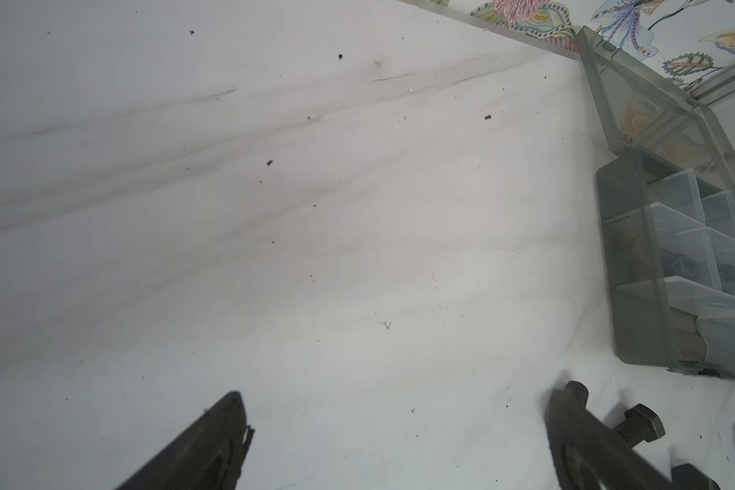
Suppose the grey organizer box located at x=713, y=312 gets flicked horizontally so it leaves the picture as soon as possible. Does it go left or right?
A: right B: left

A

Which half of the photo would you search to find the part of the grey organizer box located at x=713, y=312, left or right?
A: right B: left

A

From the wrist camera's view, which side of the black hex-head screw located at x=640, y=427 faces away from the gripper: right or left?
A: right B: left

A

